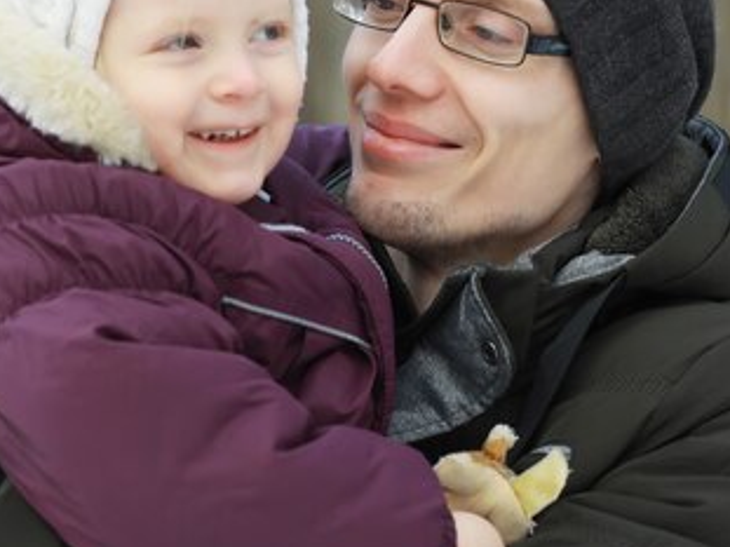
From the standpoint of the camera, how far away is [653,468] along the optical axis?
7.60ft

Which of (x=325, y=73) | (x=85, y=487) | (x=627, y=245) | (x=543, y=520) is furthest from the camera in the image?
(x=325, y=73)

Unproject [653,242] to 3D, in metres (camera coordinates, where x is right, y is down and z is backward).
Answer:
(0.43, -0.05, -2.65)

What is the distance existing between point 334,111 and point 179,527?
77.7 ft

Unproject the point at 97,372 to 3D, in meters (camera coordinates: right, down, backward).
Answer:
(-0.28, 0.10, -1.82)

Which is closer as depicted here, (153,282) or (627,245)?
(153,282)

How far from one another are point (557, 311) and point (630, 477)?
1.08 feet

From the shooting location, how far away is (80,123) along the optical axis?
2113mm

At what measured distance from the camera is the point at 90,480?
183cm

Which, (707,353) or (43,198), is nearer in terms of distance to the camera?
(43,198)

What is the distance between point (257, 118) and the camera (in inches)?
90.2

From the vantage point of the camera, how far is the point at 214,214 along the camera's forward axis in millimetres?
2108

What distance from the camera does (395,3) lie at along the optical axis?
2920 mm

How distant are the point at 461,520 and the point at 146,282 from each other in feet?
1.59

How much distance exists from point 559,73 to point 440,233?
0.33 metres

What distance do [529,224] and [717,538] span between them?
0.89 metres

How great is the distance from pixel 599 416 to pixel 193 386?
763mm

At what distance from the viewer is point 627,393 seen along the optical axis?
2.44 metres

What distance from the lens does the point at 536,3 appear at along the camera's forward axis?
282 centimetres

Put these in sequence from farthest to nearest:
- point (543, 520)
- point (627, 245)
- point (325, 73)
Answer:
point (325, 73) > point (627, 245) > point (543, 520)

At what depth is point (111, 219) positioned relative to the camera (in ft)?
6.63

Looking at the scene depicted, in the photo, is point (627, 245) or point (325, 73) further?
point (325, 73)

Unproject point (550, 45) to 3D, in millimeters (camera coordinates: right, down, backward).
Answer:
(298, -367, -2838)
